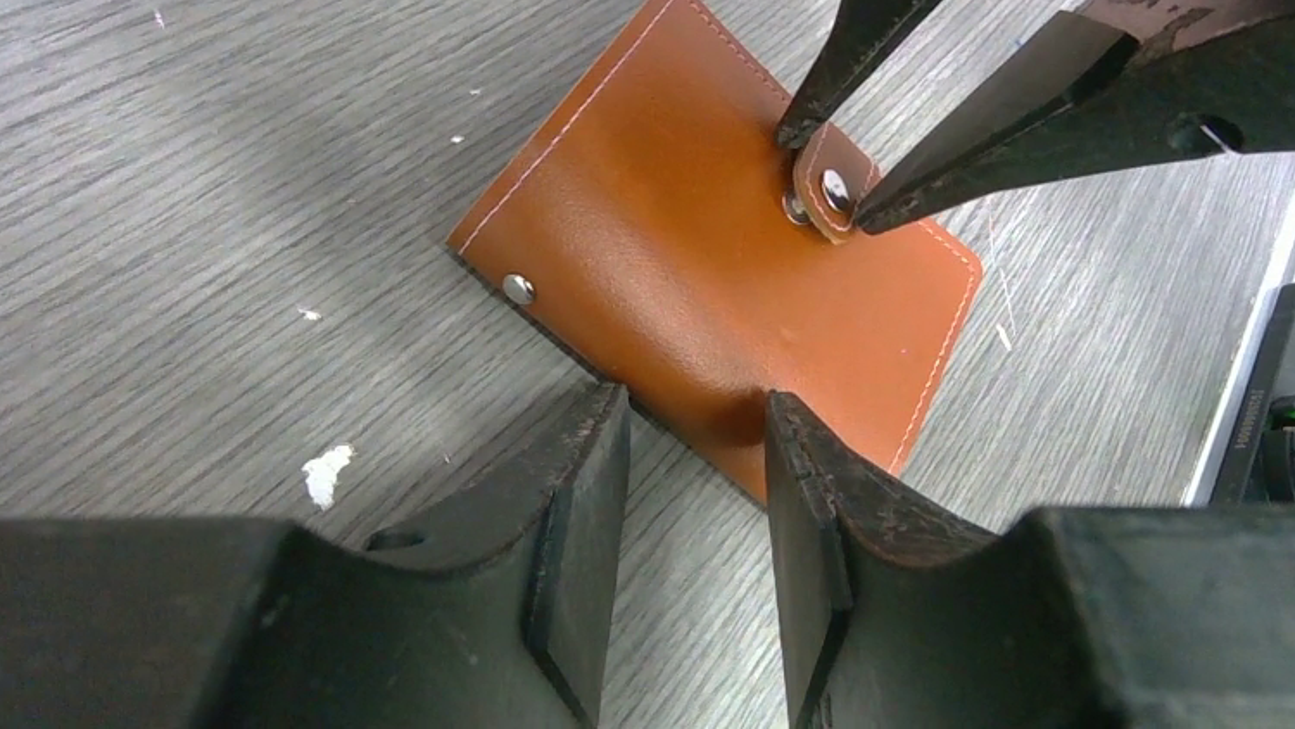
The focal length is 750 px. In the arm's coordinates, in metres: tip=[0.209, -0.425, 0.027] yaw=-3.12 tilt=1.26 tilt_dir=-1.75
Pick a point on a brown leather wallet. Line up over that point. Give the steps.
Brown leather wallet: pixel (717, 301)
Where the gripper would land: (691, 408)
Offset right in the image: about 0.001 m
Offset up in the image: about 0.021 m
Image right, in the arm's axes = (cos(yaw), sin(yaw)) = (cos(-3.12), sin(-3.12)) = (-1.000, -0.022)
Image up, in the arm's axes = (-sin(yaw), cos(yaw)) = (0.022, -1.000)
Move = offset right * image right + offset up * image up = 0.001 * (-1.000, -0.022) + 0.021 * (0.022, -1.000) = (-0.001, -0.021) m
Target = tip + move = (0.209, -0.425) + (-0.001, -0.021) = (0.208, -0.446) m
Distance to move = sqrt((-0.001)^2 + (-0.021)^2) = 0.021 m
Lined up before moving (within 0.02 m)? 0.021 >= 0.02, so no
